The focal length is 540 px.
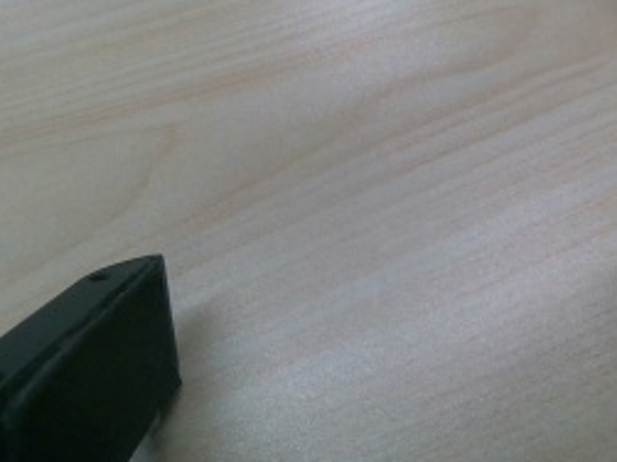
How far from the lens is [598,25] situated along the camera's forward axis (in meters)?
0.135

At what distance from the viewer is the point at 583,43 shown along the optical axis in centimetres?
13.3

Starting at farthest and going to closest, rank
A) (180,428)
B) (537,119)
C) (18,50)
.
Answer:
(18,50), (537,119), (180,428)

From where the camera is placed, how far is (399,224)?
0.115 meters

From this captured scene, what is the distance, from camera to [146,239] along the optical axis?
0.121 metres

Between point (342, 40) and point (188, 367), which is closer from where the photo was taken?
point (188, 367)

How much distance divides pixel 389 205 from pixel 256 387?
0.047 m

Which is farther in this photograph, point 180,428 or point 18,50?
point 18,50

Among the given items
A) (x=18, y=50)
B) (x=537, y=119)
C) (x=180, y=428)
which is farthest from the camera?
(x=18, y=50)

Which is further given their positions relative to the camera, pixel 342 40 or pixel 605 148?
pixel 342 40

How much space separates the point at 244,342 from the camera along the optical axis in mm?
108

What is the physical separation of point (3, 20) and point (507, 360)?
0.506 ft

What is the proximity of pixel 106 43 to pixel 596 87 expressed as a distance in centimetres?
12.6

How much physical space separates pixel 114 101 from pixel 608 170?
4.71 inches

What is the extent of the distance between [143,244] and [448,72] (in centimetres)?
8.4

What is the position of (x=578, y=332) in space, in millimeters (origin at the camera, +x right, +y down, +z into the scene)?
(54, 20, 100)

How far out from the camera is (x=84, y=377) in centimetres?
6.9

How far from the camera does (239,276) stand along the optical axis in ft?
0.375

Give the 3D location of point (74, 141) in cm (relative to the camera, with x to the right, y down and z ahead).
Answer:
(-5.5, -2.1, 13.4)

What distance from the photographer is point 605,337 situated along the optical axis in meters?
0.099

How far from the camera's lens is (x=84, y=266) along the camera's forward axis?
0.119 metres

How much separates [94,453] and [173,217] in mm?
60

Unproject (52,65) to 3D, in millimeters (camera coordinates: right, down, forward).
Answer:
(-64, -42, 145)
